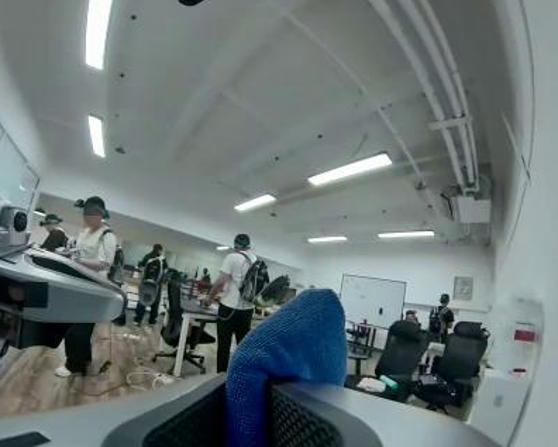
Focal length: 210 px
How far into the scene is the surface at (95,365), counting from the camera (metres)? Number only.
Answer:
1.324
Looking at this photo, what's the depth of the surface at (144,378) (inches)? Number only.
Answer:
56.5
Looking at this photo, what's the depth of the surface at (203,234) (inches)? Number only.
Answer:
200.0
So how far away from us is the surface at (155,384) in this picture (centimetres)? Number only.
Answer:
140.4
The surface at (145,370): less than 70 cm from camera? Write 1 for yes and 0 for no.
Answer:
0
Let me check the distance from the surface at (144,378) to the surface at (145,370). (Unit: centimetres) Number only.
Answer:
20.0
